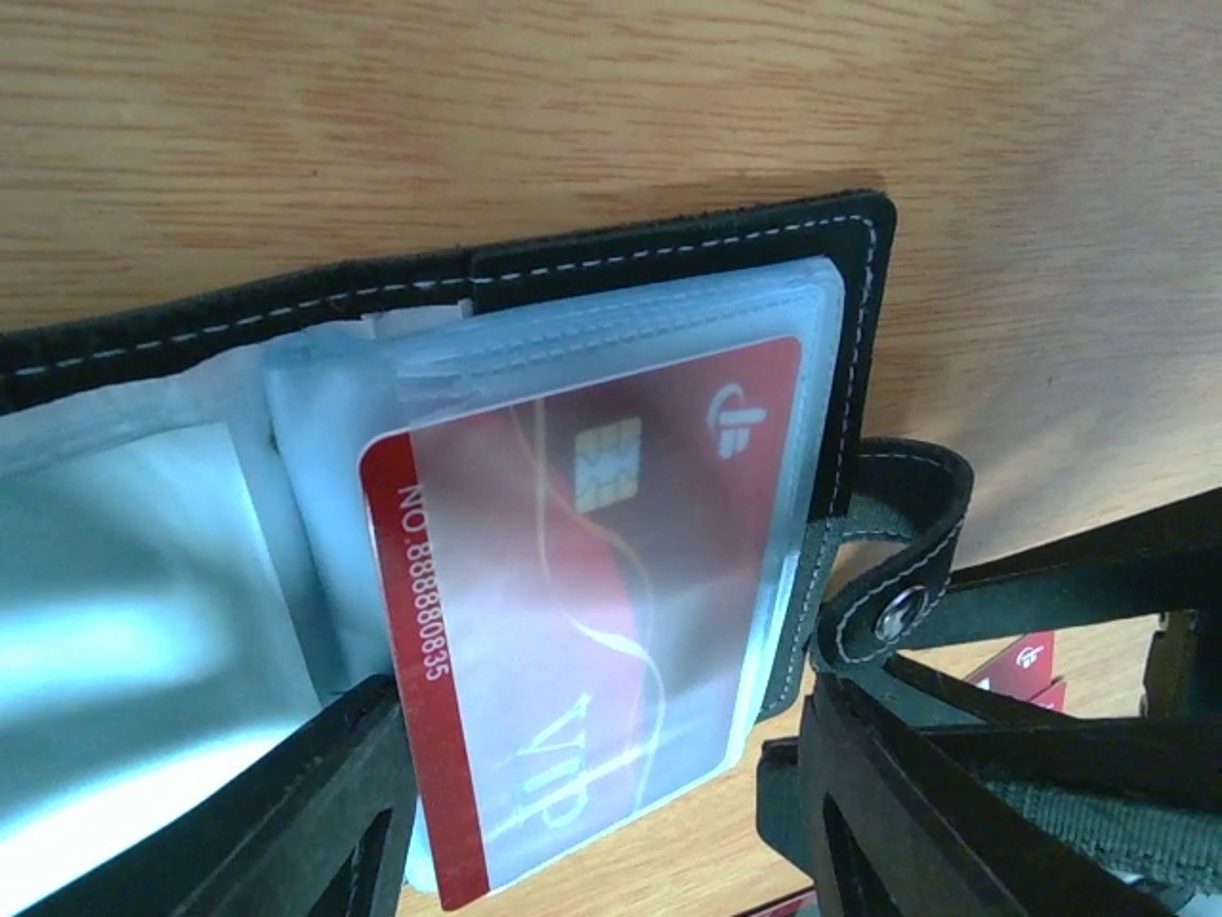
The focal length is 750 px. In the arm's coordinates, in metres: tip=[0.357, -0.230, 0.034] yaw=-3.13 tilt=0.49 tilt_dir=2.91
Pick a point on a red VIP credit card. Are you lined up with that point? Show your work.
Red VIP credit card: at (569, 539)
Where the gripper would land: (580, 668)
Gap right in the picture ≈ -0.001 m
Gap up in the picture ≈ 0.023 m
Picture right, in the arm's axes = (cos(yaw), sin(yaw)) = (cos(-3.13), sin(-3.13)) = (-1.000, -0.012)
Picture up, in the arm's axes = (-sin(yaw), cos(yaw)) = (0.012, -1.000)
Move = gap right × picture right + gap up × picture up = -0.001 × (-1.000, -0.012) + 0.023 × (0.012, -1.000) = (0.001, -0.023) m
New position = tip + move = (0.357, -0.230) + (0.001, -0.023) = (0.358, -0.253) m
Distance to move = √(0.001² + (-0.023)²) = 0.023 m
Lined up (within 0.02 m)? 0.023 ≥ 0.02, so no
